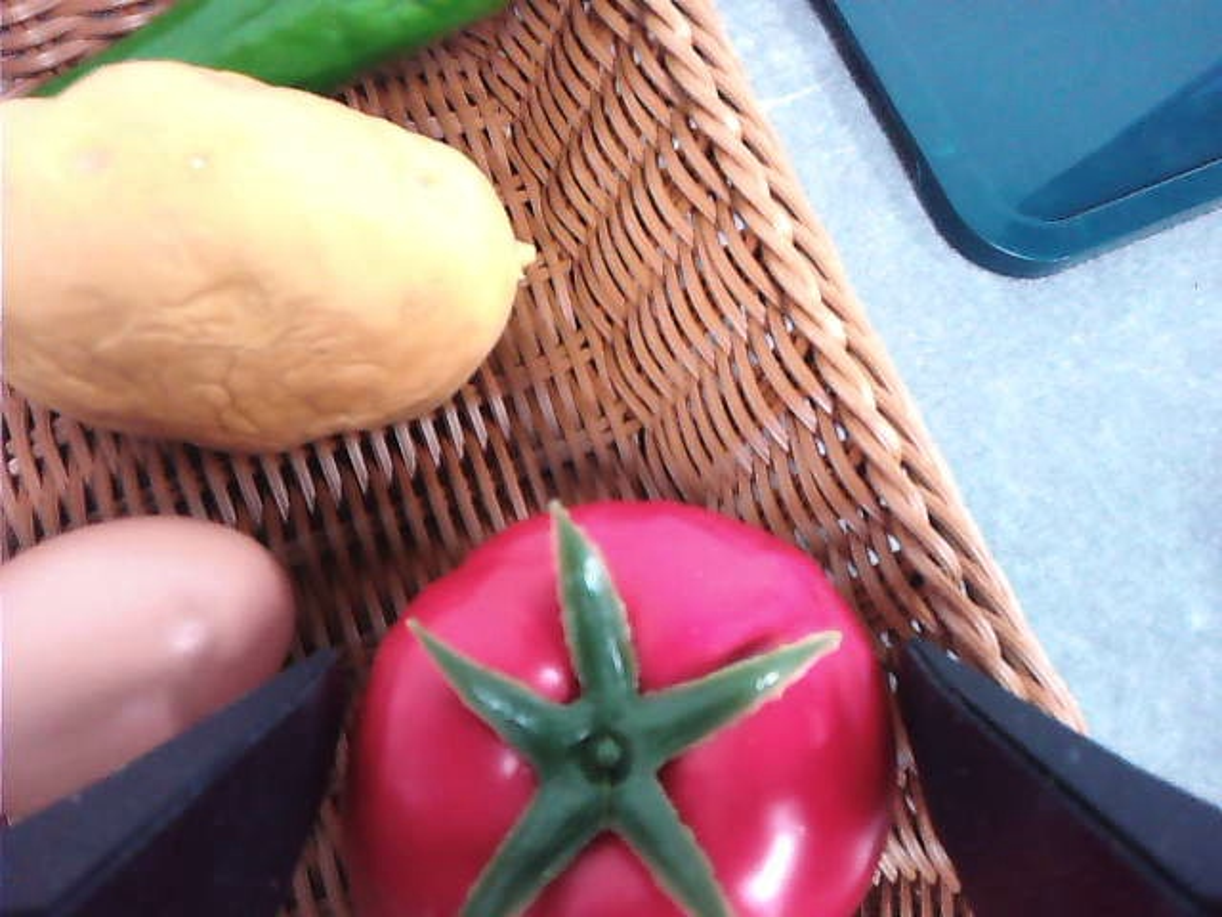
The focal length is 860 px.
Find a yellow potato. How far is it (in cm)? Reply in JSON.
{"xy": [252, 268], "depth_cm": 13.5}
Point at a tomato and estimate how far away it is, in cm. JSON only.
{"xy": [778, 791], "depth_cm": 11.0}
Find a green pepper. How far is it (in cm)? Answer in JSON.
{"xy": [312, 46], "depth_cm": 17.2}
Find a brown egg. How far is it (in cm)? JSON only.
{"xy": [138, 621], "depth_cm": 13.7}
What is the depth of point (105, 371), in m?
0.139
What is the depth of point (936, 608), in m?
0.139
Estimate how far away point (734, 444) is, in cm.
17.0
